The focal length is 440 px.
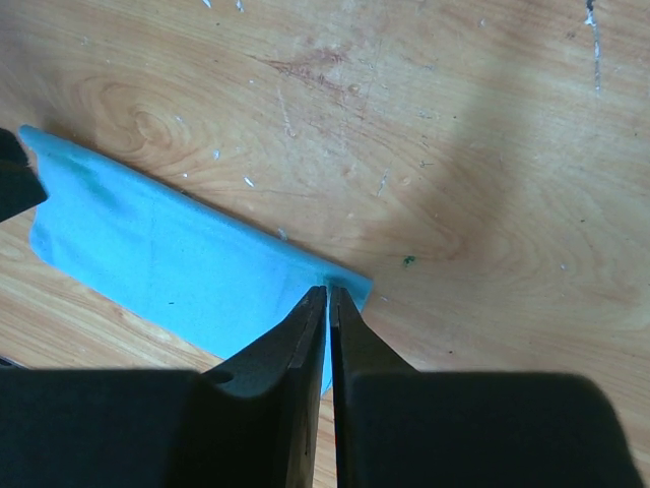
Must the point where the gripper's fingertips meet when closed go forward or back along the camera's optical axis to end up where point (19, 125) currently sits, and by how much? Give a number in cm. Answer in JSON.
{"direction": "forward", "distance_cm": 2.4}

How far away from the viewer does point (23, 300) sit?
223mm

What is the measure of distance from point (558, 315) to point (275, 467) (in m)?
0.103

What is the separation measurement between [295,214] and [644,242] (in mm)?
103

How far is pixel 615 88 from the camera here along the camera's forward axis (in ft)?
0.333

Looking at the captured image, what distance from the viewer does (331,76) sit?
0.406 ft

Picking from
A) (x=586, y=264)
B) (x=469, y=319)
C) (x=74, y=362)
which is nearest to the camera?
(x=586, y=264)

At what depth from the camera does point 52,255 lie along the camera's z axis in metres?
0.196

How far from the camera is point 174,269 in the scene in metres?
0.174

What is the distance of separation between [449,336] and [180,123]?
0.116 metres

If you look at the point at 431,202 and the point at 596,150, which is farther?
the point at 431,202

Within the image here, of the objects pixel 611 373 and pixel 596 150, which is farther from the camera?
pixel 611 373

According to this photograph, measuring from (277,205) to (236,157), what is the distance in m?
0.021

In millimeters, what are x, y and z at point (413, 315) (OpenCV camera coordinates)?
(31, 25, 149)

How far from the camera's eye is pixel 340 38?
0.389 ft

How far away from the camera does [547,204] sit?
118mm

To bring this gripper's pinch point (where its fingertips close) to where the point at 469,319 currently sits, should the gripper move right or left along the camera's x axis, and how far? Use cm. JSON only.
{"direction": "right", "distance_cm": 4.7}

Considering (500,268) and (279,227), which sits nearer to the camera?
(500,268)

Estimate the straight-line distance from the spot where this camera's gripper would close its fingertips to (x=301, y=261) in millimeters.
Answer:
16

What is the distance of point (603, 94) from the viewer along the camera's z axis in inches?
4.05

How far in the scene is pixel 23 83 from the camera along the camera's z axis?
0.163m

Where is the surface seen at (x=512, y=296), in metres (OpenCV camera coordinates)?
(0.059, 0.016, 0.133)

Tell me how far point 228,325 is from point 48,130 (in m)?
0.101

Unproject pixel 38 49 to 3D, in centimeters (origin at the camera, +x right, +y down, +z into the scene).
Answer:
(-9.9, -6.7, 15.5)

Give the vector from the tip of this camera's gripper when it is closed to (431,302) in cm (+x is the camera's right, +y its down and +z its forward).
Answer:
(3.4, 0.1, -0.5)

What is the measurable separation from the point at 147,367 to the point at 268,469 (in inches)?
6.69

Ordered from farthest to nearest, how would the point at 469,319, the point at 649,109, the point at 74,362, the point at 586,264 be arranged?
the point at 74,362, the point at 469,319, the point at 586,264, the point at 649,109
